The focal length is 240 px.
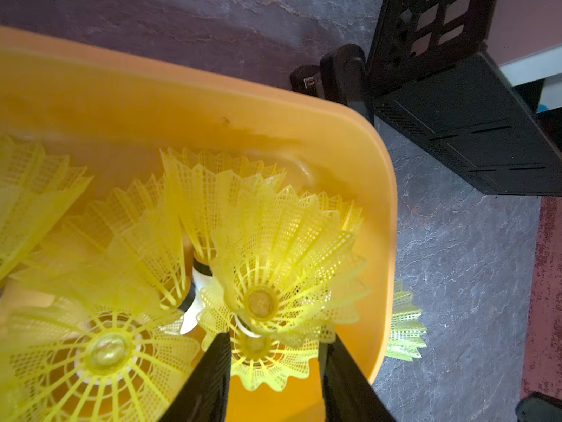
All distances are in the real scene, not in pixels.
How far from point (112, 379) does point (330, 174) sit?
0.523ft

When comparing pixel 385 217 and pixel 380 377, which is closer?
pixel 385 217

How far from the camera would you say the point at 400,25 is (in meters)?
0.19

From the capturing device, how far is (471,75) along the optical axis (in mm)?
148

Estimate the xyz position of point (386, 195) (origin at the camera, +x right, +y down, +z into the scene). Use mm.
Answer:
(63, -9, 143)

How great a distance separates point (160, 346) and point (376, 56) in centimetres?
24.8

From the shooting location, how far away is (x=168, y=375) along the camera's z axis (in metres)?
0.11

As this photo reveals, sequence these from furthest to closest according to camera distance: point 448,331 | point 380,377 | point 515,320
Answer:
point 515,320
point 448,331
point 380,377

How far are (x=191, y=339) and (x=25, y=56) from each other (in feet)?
0.38

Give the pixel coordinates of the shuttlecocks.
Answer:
(269, 368)

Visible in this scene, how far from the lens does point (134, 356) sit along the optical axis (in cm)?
11.0

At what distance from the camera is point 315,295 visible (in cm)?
10.9

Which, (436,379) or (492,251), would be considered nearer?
(436,379)

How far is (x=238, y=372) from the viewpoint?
10.8 centimetres

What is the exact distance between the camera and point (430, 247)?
281 mm

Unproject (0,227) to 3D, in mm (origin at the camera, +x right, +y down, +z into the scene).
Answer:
(-94, 5, 77)

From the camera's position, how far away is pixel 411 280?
10.58 inches

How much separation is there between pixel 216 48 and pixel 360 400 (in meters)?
0.18
